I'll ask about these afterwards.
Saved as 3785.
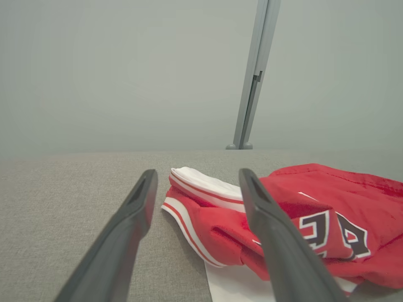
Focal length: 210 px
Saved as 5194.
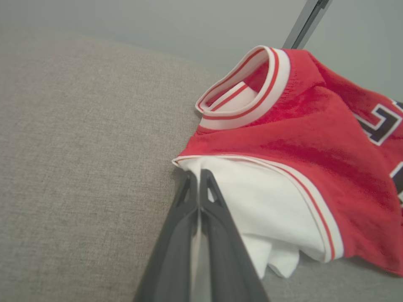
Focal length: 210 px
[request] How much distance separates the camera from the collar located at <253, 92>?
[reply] approx. 18.9 centimeters
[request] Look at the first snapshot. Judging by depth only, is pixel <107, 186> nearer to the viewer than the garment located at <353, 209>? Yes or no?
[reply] no
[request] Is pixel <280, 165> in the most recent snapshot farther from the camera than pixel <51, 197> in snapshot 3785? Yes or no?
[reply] no
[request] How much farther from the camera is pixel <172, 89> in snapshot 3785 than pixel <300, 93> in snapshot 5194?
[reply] 49.0 centimeters
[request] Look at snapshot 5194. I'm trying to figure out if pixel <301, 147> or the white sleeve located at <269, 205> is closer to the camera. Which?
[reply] the white sleeve located at <269, 205>
